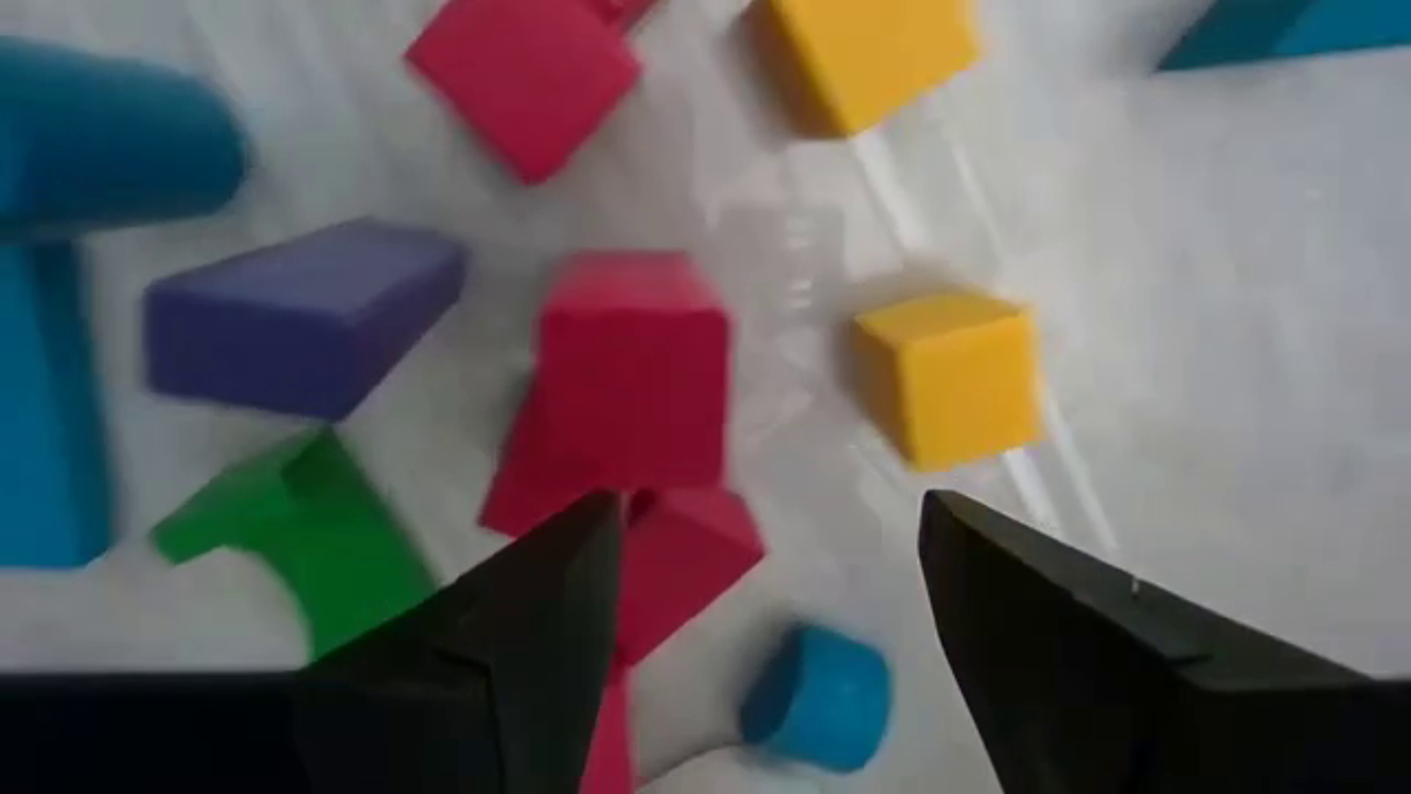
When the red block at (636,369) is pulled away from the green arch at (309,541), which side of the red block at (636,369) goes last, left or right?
Left.

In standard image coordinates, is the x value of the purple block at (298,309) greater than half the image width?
No.

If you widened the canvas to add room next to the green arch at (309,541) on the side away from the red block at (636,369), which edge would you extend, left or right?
Left.

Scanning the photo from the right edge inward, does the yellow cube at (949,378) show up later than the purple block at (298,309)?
No.

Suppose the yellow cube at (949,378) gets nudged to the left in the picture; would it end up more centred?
Yes.

